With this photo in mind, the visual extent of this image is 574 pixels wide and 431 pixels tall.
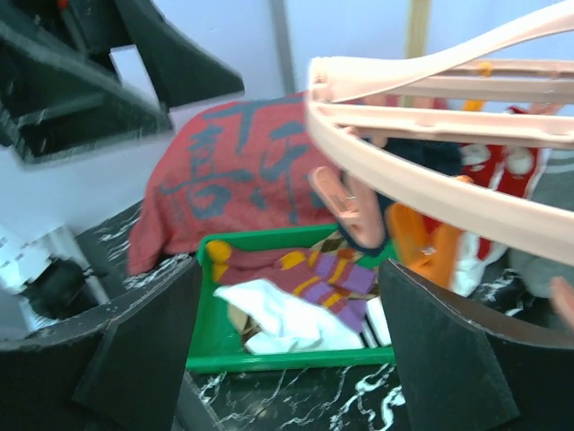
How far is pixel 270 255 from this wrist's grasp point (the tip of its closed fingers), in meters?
0.501

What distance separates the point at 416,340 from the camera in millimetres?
102

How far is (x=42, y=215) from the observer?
79.3cm

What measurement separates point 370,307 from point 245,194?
1.028 feet

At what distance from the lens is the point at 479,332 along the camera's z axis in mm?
69

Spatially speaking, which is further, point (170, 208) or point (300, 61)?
point (300, 61)

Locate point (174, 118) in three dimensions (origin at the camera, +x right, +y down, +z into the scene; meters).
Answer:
(-0.294, -0.256, 0.887)

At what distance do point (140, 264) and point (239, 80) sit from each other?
1.812 feet

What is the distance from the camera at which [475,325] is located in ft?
0.245

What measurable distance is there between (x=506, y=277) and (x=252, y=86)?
0.789 meters

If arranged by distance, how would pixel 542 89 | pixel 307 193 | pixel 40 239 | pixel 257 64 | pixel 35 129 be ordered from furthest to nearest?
pixel 257 64 → pixel 40 239 → pixel 307 193 → pixel 542 89 → pixel 35 129

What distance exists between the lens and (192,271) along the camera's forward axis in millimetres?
139

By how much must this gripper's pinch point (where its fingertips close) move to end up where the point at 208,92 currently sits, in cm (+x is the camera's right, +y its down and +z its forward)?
(-5.9, -11.4, 11.0)

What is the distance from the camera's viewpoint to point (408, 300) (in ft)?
0.355

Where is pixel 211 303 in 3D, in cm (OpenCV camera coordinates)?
(-13.6, 14.4, 60.0)

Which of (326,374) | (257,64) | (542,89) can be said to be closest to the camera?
(542,89)

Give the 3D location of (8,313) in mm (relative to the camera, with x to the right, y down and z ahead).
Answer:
(-547, 183, 673)

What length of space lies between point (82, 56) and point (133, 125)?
99mm

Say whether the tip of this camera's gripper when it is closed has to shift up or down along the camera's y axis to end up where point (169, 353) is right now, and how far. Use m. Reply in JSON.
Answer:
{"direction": "down", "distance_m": 0.024}

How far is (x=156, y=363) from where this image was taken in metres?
0.103

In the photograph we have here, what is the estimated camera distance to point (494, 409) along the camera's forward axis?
0.064m

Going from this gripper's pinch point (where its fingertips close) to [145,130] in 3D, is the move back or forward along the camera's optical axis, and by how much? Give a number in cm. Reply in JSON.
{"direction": "forward", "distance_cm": 2.8}

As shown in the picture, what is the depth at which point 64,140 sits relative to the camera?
0.190 m

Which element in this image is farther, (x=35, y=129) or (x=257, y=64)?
(x=257, y=64)

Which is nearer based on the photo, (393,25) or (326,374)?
(326,374)

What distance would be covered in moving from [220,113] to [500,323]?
0.754 m

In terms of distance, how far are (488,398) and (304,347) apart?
467 millimetres
